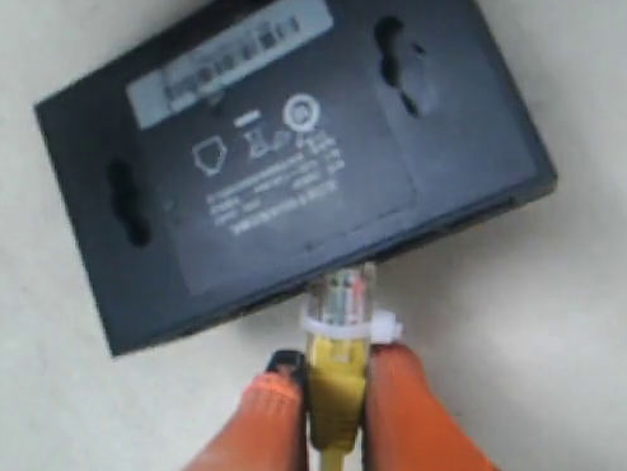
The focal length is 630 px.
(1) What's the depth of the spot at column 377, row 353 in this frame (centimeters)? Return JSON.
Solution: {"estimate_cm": 11.5}
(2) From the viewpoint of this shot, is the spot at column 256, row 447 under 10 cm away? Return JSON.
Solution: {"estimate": true}
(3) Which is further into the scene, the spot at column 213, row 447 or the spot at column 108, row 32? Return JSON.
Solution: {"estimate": "spot at column 108, row 32"}
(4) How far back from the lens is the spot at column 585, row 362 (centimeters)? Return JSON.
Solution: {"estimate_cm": 13.3}
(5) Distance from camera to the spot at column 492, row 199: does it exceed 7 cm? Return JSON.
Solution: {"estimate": true}
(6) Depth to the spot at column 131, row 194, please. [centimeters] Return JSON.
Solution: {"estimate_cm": 12.0}
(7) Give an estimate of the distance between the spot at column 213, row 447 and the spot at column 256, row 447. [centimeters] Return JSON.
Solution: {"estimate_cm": 0.6}
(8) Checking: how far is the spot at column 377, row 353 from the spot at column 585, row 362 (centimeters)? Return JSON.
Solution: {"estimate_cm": 5.0}
